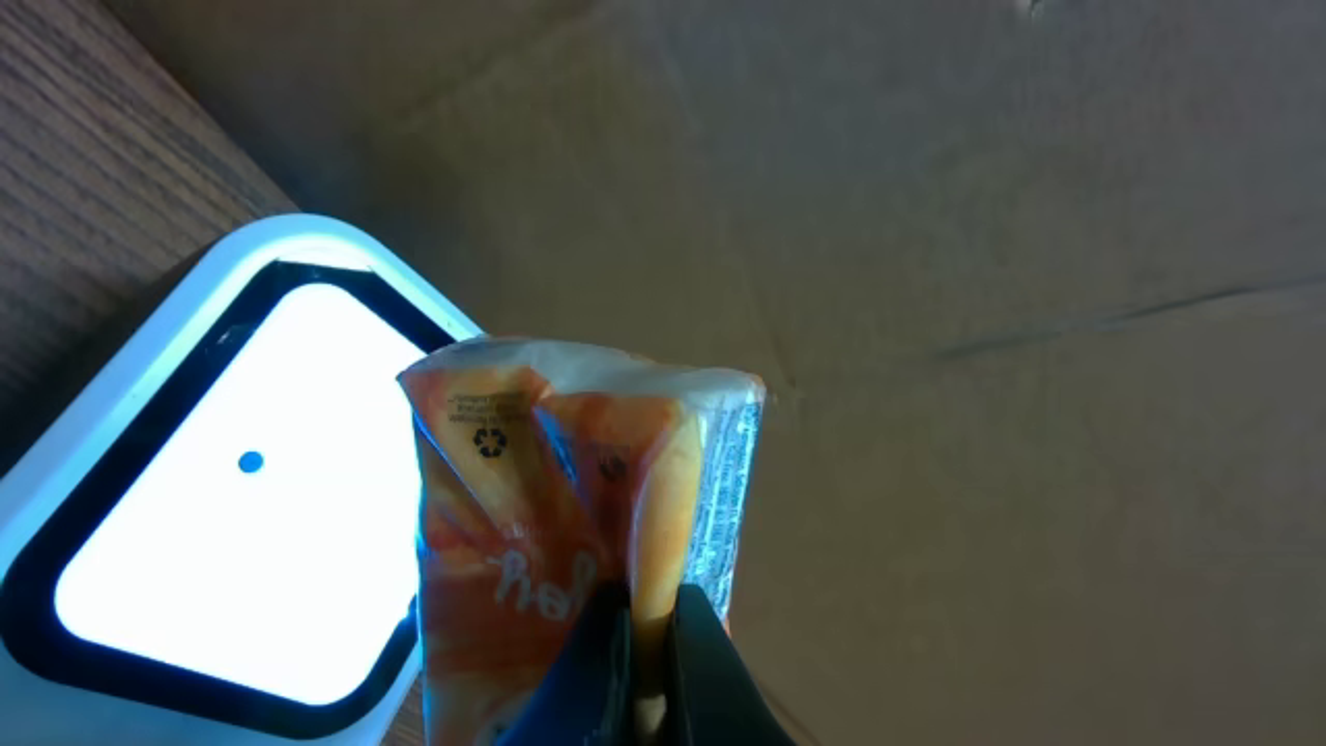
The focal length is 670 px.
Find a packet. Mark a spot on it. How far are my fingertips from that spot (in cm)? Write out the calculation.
Where the fingertips would meet: pixel (655, 617), depth ≈ 9.5 cm
Packet: pixel (587, 444), depth ≈ 9.0 cm
Ahead = object depth - fingertip depth = 9.0 - 9.5 = -0.5 cm
Right of the fingertips ≈ -0.9 cm
Down from the fingertips ≈ -2.5 cm
Total distance = √(ahead² + right² + down²) = √((-0.5)² + (-0.9)² + (-2.5)²) = 2.7 cm
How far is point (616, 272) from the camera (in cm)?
22.4
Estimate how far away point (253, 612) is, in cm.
12.7
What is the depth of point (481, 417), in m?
0.097
